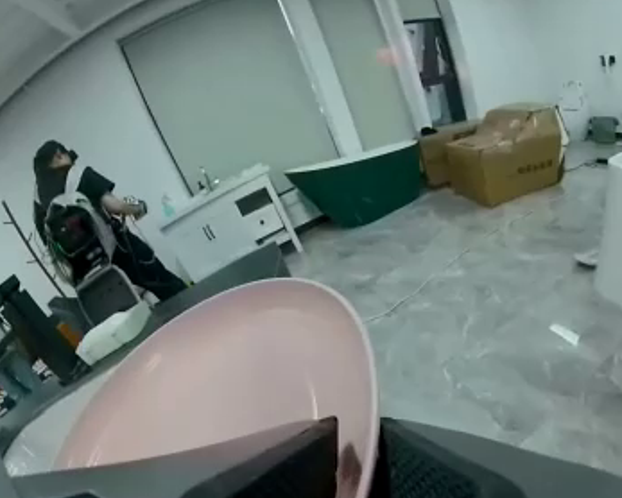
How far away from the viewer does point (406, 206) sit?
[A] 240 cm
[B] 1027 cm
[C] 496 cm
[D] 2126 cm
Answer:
A
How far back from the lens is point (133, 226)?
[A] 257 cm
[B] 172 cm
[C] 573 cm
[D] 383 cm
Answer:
A
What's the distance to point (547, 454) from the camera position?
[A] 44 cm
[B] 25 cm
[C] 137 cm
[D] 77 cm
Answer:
A
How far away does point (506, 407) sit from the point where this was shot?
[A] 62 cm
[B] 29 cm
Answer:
A
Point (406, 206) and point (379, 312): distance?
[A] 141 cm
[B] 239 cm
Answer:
A
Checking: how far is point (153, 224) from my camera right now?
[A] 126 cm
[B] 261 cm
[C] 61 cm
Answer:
B
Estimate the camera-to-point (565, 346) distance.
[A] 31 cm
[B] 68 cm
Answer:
B
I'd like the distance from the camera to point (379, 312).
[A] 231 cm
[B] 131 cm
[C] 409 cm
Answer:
B
